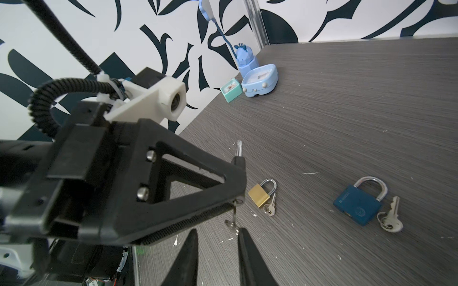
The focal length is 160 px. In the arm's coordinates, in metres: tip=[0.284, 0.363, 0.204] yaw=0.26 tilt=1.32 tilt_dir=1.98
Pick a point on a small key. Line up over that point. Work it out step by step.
Small key: pixel (392, 225)
Going straight down, the gripper lands at: (291, 282)
Error right in the picture ≈ 0.129 m
Error up in the picture ≈ 0.038 m
Picture right, in the arm's axes = (cos(yaw), sin(yaw)) = (cos(0.26), sin(0.26)) = (0.966, 0.257)
Picture up, in the arm's axes = (-sin(yaw), cos(yaw)) = (-0.257, 0.966)
Move = error right · picture right + error up · picture up = 0.129 · (0.966, 0.257) + 0.038 · (-0.257, 0.966) = (0.115, 0.070) m
Target = tip + move = (0.284, 0.363) + (0.115, 0.070) = (0.399, 0.433) m
Length of the move = √(0.115² + 0.070²) = 0.135 m
Lined up to begin with (within 0.02 m)? 0.135 ≥ 0.02, so no
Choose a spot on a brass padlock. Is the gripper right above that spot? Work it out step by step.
Brass padlock: pixel (260, 197)
Going straight down, the gripper lands at: (291, 282)
Error right in the picture ≈ -0.016 m
Error up in the picture ≈ 0.111 m
Picture right, in the arm's axes = (cos(yaw), sin(yaw)) = (cos(0.26), sin(0.26)) = (0.966, 0.257)
Picture up, in the arm's axes = (-sin(yaw), cos(yaw)) = (-0.257, 0.966)
Move = error right · picture right + error up · picture up = -0.016 · (0.966, 0.257) + 0.111 · (-0.257, 0.966) = (-0.044, 0.103) m
Target = tip + move = (0.284, 0.363) + (-0.044, 0.103) = (0.240, 0.466) m
Length of the move = √((-0.044)² + 0.103²) = 0.112 m
Lined up (within 0.02 m)? 0.112 ≥ 0.02, so no
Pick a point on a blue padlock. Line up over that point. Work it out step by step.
Blue padlock: pixel (355, 201)
Going straight down, the gripper lands at: (291, 282)
Error right in the picture ≈ 0.108 m
Error up in the picture ≈ 0.068 m
Picture right, in the arm's axes = (cos(yaw), sin(yaw)) = (cos(0.26), sin(0.26)) = (0.966, 0.257)
Picture up, in the arm's axes = (-sin(yaw), cos(yaw)) = (-0.257, 0.966)
Move = error right · picture right + error up · picture up = 0.108 · (0.966, 0.257) + 0.068 · (-0.257, 0.966) = (0.087, 0.093) m
Target = tip + move = (0.284, 0.363) + (0.087, 0.093) = (0.371, 0.456) m
Length of the move = √(0.087² + 0.093²) = 0.127 m
Lined up to begin with (within 0.02 m)? 0.127 ≥ 0.02, so no
